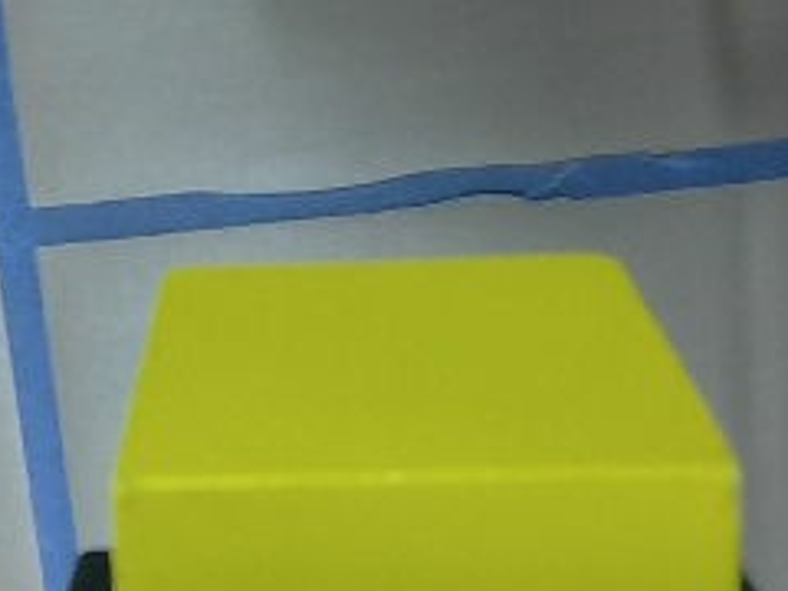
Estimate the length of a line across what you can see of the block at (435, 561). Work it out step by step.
Real span ≈ 5.1 cm
Edges: (116, 561), (737, 561)
Apparent span = 737 - 116 = 621 px
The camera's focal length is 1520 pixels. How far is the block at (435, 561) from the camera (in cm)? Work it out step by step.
Distance = focal length × real span / apparent span = 1520 × 5.1 / 621 = 12.5 cm
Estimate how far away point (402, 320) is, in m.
0.150
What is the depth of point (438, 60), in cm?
36.3
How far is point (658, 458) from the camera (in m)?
0.125
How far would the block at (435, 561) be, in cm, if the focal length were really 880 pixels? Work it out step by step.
Distance = focal length × real span / apparent span = 880 × 5.1 / 621 = 7.2 cm
